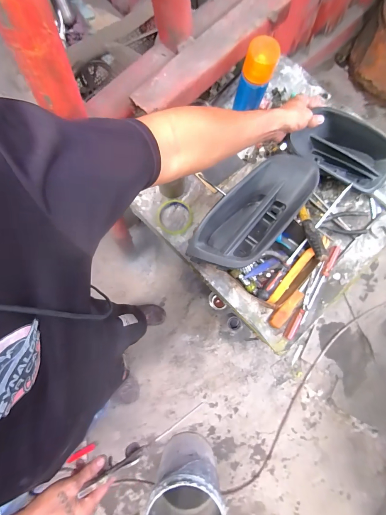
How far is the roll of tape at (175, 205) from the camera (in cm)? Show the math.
Edge pixels: (174, 199), (174, 235)
Real span across the view ≈ 9.6 cm
Span in the image = 235 - 199 = 36 px
Focal length ≈ 250 px
Distance from the camera = focal length * real span / span in the image = 250 * 9.6 / 36 = 66.7 cm
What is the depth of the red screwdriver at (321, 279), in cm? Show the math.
Edge pixels: (337, 245), (310, 309)
Real span across the view ≈ 17.2 cm
Span in the image = sqrt((337 - 310)^2 + (309 - 245)^2) = 69 px
Distance from the camera = focal length * real span / span in the image = 250 * 17.2 / 69 = 62.3 cm
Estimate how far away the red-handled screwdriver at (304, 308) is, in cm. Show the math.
Edge pixels: (323, 275), (285, 338)
Real span across the view ≈ 18.0 cm
Span in the image = sqrt((323 - 285)^2 + (338 - 275)^2) = 74 px
Distance from the camera = focal length * real span / span in the image = 250 * 18.0 / 74 = 60.8 cm
